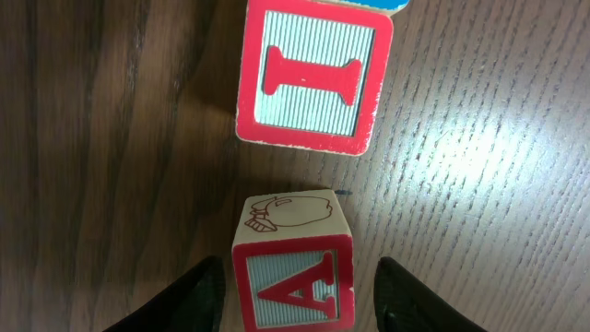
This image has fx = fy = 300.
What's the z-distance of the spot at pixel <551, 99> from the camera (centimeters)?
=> 9.7 centimeters
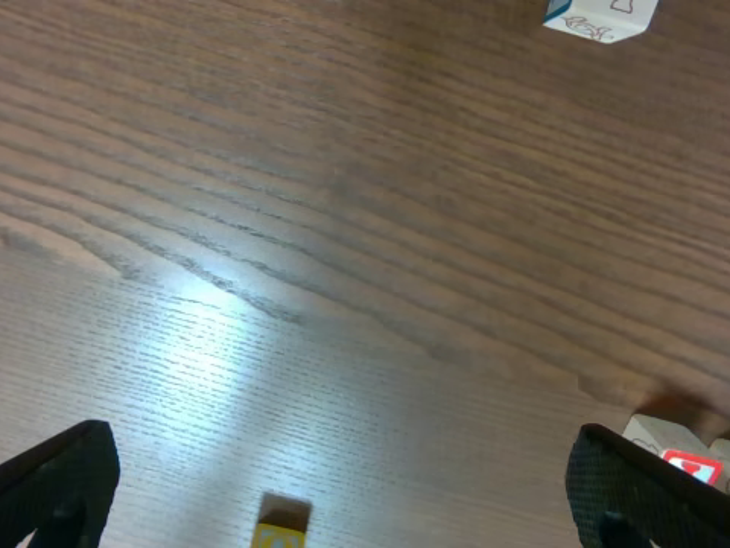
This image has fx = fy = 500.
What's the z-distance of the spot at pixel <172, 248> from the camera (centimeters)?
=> 23.9 centimeters
